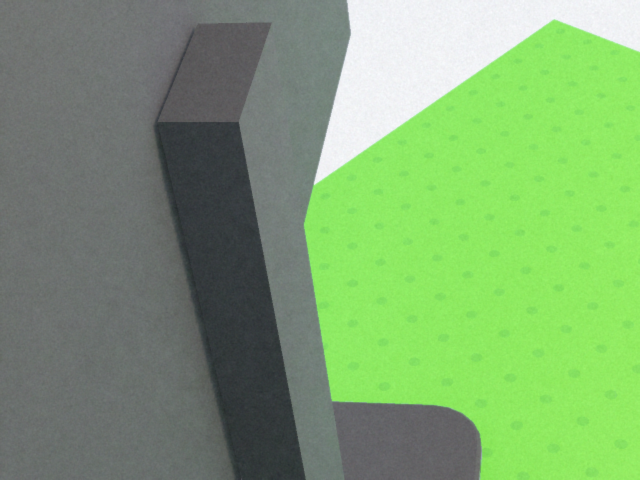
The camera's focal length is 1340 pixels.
Q: Measure the straight-line distance from point (533, 27) to point (304, 122). Give it in cm.
A: Approximately 203.0 cm.
Q: am i right that point (358, 52) is further from camera than point (324, 119)
(yes/no)
A: Yes.
Q: how much further back is point (351, 90) compared to point (304, 122)
Give it in cm.
A: Approximately 186.3 cm.
